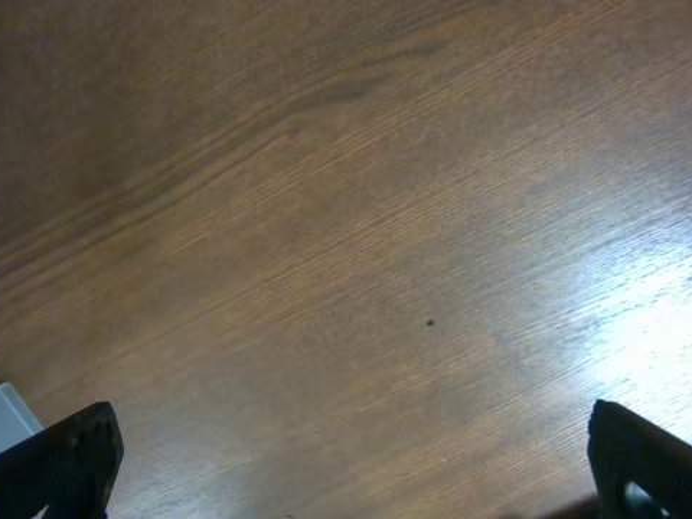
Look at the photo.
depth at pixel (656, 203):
28.2 cm
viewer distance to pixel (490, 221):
29.0 cm
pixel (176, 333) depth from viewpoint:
31.7 cm
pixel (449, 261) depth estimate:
29.6 cm
